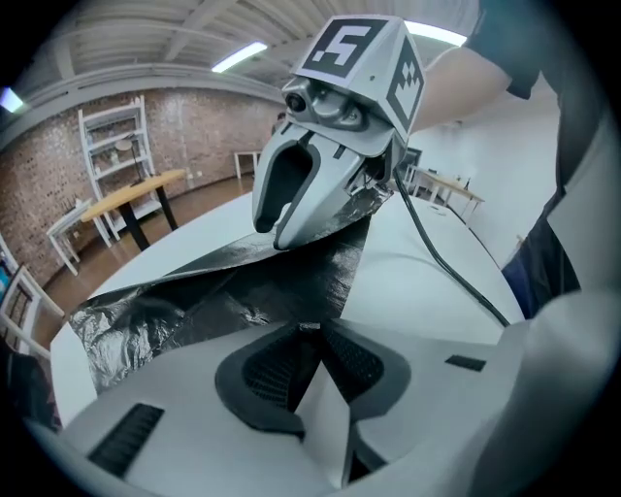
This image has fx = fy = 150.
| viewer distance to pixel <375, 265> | 182 mm |
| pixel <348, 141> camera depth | 88 mm |
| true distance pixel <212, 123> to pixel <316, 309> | 4419 mm |
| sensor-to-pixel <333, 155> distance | 96 mm |
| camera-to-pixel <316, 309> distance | 131 mm |
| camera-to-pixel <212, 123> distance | 2505 mm |
